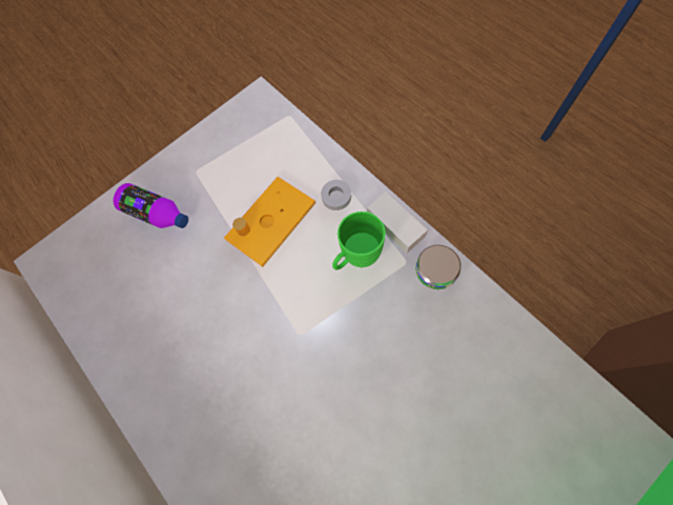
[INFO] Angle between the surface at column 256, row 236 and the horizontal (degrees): 0
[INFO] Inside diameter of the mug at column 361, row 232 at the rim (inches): 3
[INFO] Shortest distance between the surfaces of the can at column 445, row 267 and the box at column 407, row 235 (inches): 1
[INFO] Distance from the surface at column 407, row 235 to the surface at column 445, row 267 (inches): 4
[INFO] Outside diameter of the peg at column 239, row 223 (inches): 1
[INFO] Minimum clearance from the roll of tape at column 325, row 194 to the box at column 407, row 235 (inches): 2
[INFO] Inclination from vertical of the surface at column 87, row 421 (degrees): 0
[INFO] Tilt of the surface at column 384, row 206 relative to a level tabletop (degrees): 0
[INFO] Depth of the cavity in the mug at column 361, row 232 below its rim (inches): 3
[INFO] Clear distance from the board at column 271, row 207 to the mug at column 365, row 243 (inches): 4
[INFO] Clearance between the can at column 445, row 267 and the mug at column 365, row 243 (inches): 3
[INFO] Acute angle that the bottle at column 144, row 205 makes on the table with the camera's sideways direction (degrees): 25
